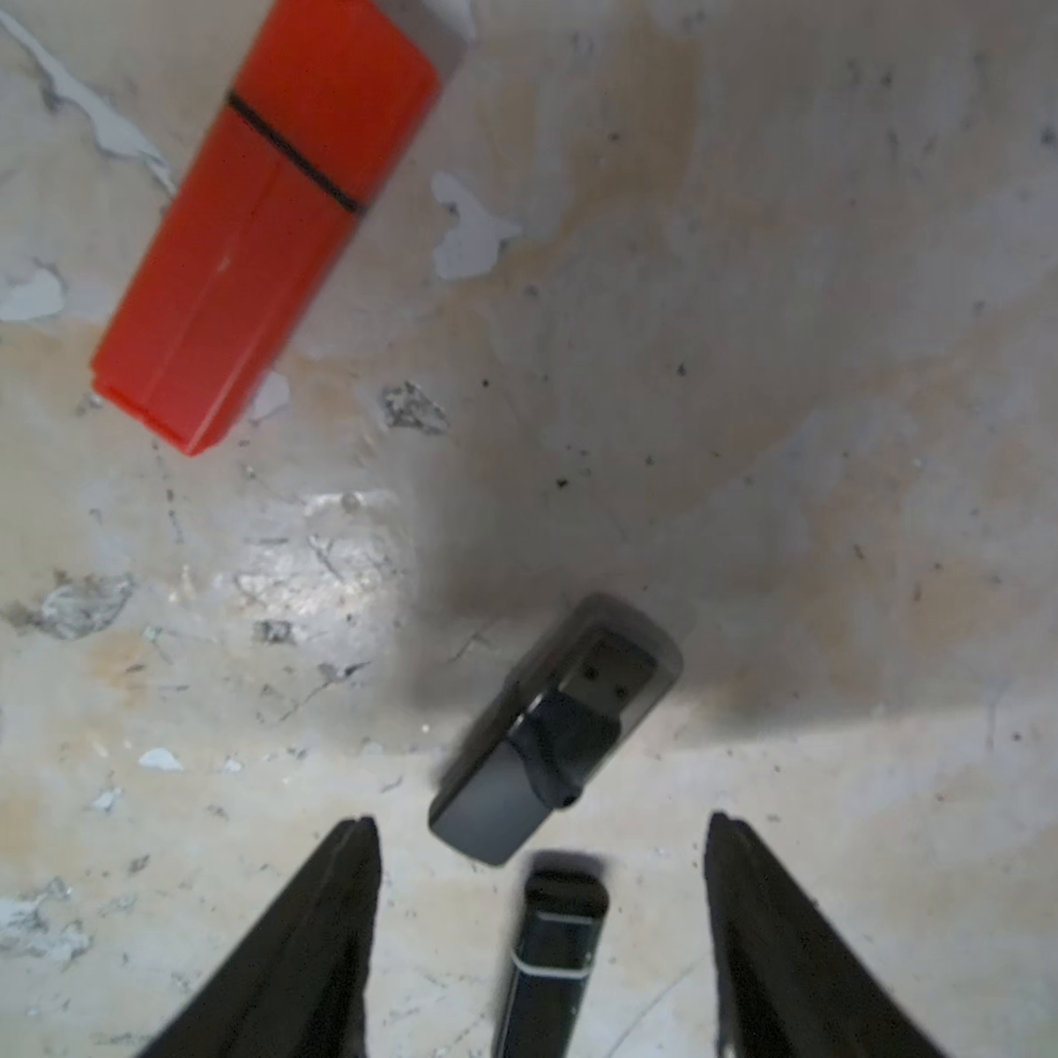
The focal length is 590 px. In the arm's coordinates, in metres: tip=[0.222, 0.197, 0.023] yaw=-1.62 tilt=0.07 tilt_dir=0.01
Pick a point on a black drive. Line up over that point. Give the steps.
Black drive: at (549, 954)
Spot straight below the gripper: (519, 796)
Gap right in the picture ≈ 0.006 m
Gap up in the picture ≈ -0.040 m
Picture right, in the arm's axes = (cos(yaw), sin(yaw)) = (cos(-1.62), sin(-1.62)) = (-0.049, -0.999)
Picture up, in the arm's axes = (-sin(yaw), cos(yaw)) = (0.999, -0.049)
Move = gap right × picture right + gap up × picture up = 0.006 × (-0.049, -0.999) + (-0.040) × (0.999, -0.049) = (-0.040, -0.004) m
Target = tip + move = (0.222, 0.197) + (-0.040, -0.004) = (0.182, 0.193) m
Distance to move = √((-0.040)² + (-0.004)²) = 0.040 m
Lined up before moving (within 0.02 m)? 0.040 ≥ 0.02, so no
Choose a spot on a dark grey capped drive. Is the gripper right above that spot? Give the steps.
Dark grey capped drive: at (549, 733)
Spot straight below the gripper: (519, 796)
Gap right in the picture ≈ 0.005 m
Gap up in the picture ≈ 0.013 m
Picture right, in the arm's axes = (cos(yaw), sin(yaw)) = (cos(-1.62), sin(-1.62)) = (-0.049, -0.999)
Picture up, in the arm's axes = (-sin(yaw), cos(yaw)) = (0.999, -0.049)
Move = gap right × picture right + gap up × picture up = 0.005 × (-0.049, -0.999) + 0.013 × (0.999, -0.049) = (0.013, -0.006) m
Target = tip + move = (0.222, 0.197) + (0.013, -0.006) = (0.235, 0.191) m
Distance to move = √(0.013² + (-0.006)²) = 0.014 m
Lined up (within 0.02 m)? 0.014 < 0.02, so yes
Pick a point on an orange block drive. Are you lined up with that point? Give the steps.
Orange block drive: at (266, 221)
Spot straight below the gripper: (519, 796)
Gap right in the picture ≈ -0.029 m
Gap up in the picture ≈ 0.087 m
Picture right, in the arm's axes = (cos(yaw), sin(yaw)) = (cos(-1.62), sin(-1.62)) = (-0.049, -0.999)
Picture up, in the arm's axes = (-sin(yaw), cos(yaw)) = (0.999, -0.049)
Move = gap right × picture right + gap up × picture up = -0.029 × (-0.049, -0.999) + 0.087 × (0.999, -0.049) = (0.088, 0.025) m
Target = tip + move = (0.222, 0.197) + (0.088, 0.025) = (0.310, 0.222) m
Distance to move = √(0.088² + 0.025²) = 0.091 m
Lined up (within 0.02 m)? 0.091 ≥ 0.02, so no
